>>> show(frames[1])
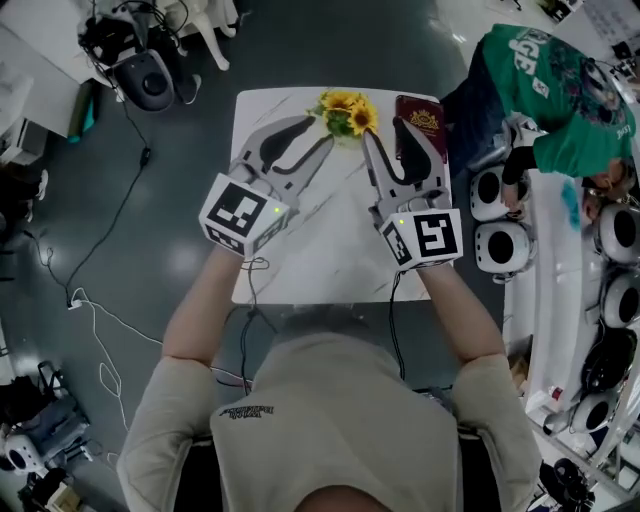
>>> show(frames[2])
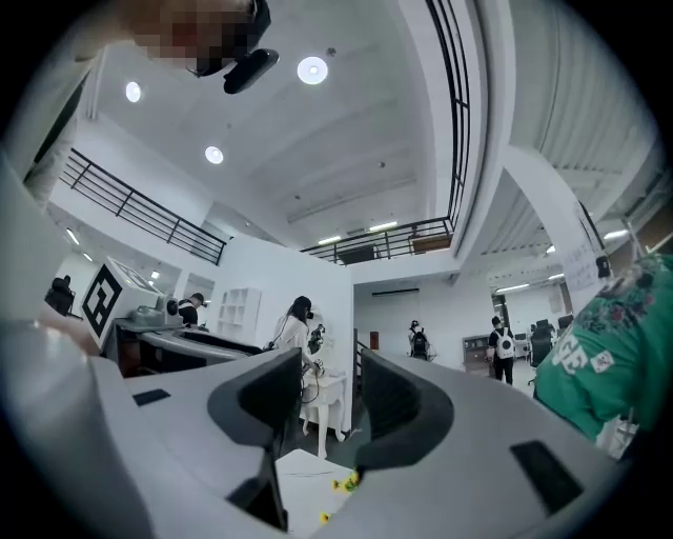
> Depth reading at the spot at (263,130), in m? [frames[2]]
2.91 meters.
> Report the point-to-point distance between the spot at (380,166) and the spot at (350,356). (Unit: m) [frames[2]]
4.76 meters.
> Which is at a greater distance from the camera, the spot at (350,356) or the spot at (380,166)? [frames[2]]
The spot at (380,166).
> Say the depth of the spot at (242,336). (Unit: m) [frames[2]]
2.18 meters.
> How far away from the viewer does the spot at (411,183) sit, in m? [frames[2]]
4.52 meters.
